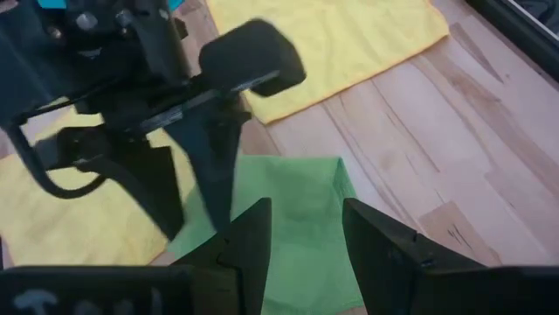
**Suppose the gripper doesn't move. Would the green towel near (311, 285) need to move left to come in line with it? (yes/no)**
Yes

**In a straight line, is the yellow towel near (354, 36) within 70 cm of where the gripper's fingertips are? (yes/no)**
Yes

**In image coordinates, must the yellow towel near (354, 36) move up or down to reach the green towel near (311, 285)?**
down

